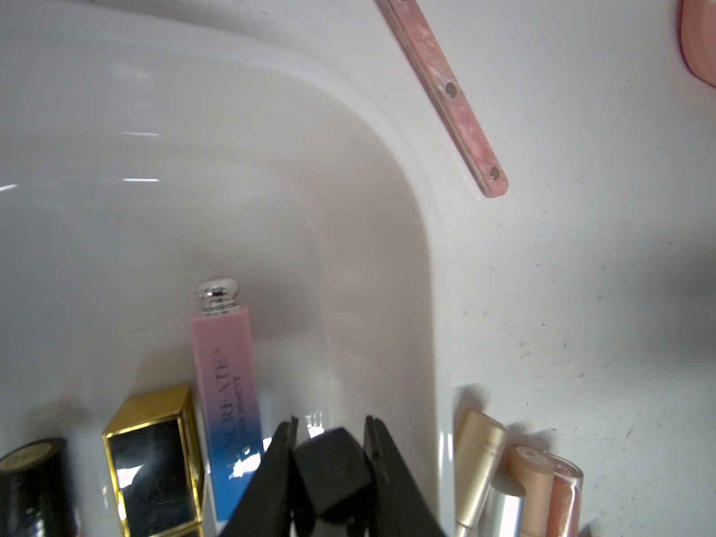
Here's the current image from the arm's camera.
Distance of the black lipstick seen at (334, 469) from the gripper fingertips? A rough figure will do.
It measures 0.02 m.
